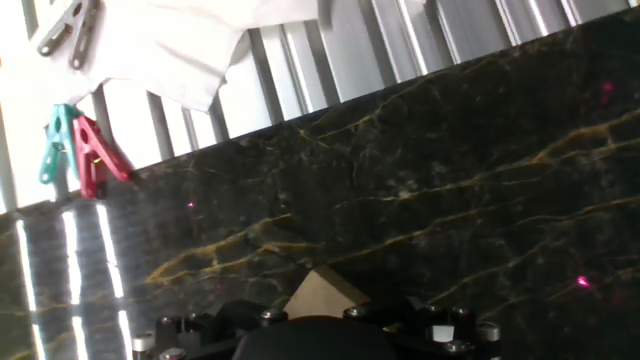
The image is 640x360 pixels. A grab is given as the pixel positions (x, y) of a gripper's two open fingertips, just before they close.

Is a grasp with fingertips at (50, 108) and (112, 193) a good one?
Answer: Yes

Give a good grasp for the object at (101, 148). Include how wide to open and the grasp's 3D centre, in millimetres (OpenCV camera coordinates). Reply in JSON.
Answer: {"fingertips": [[71, 204], [107, 107]], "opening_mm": 71, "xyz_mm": [-161, -14, 313]}

